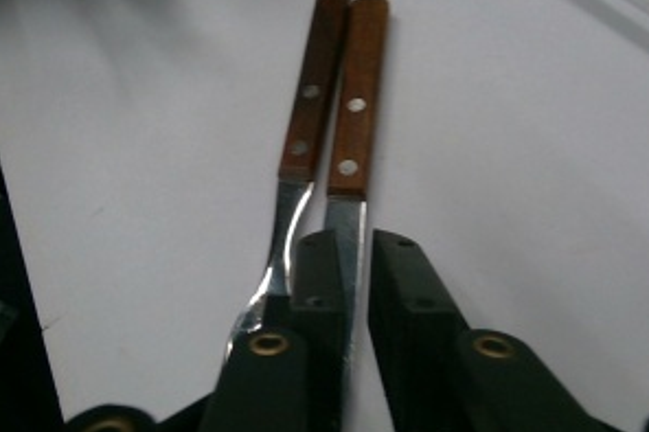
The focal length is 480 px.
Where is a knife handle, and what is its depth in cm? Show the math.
Pixel: (305, 134)
Endpoints: (298, 81), (334, 89)
Size in the image = √((334 - 298)² + (89 - 81)²) = 37 px
Actual size ≈ 1.4 cm
Distance = focal length × actual size / size in the image = 480 × 1.4 / 37 = 18.2 cm
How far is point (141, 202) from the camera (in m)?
0.178
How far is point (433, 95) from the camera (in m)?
0.180
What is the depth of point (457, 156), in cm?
16.4
